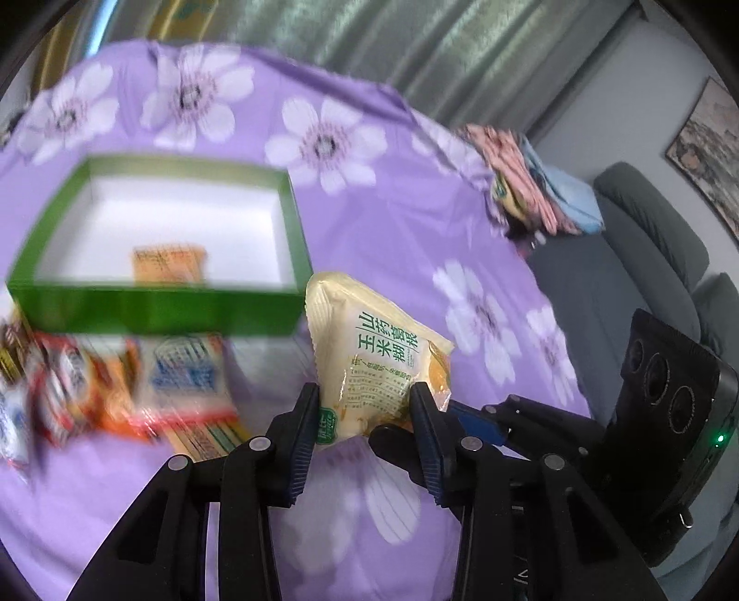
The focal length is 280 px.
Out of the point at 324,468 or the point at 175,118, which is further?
the point at 175,118

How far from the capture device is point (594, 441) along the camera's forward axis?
0.360 ft

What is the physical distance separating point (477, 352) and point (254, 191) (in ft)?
1.229

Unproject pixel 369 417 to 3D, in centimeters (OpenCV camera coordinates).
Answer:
(0.1, 4.2, 11.3)

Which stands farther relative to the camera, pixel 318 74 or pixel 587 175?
pixel 587 175

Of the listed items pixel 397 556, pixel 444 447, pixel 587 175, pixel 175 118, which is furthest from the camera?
pixel 587 175

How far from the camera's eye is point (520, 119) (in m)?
0.944

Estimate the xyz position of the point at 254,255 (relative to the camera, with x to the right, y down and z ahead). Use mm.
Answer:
(-126, -68, 296)

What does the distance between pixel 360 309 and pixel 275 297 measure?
0.102 m

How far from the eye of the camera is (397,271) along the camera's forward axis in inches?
15.81

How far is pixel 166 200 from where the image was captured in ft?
0.869

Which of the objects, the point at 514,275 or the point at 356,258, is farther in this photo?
the point at 514,275

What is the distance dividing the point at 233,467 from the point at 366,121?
0.605m

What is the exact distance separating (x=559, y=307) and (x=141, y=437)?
2.665ft

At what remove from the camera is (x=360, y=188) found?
0.507m

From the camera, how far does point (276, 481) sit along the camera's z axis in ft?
0.222

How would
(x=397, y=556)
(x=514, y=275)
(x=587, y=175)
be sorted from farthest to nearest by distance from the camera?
(x=587, y=175), (x=514, y=275), (x=397, y=556)

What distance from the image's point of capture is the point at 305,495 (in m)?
0.174

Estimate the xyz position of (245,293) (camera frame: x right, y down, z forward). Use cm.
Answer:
(-8.4, -1.6, 18.4)

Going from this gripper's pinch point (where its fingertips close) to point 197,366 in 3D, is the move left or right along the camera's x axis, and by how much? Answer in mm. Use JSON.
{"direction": "left", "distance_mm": 116}

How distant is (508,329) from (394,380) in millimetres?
458

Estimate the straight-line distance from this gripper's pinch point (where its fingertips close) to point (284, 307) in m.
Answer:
0.112

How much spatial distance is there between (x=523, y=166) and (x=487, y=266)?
0.309m

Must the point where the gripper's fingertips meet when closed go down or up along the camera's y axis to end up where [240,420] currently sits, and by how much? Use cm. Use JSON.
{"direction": "down", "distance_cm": 4.4}

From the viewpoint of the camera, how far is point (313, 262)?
0.330 metres

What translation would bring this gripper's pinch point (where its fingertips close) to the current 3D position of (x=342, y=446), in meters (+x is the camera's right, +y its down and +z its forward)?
(-0.019, 0.071, 0.083)

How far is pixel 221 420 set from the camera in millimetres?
147
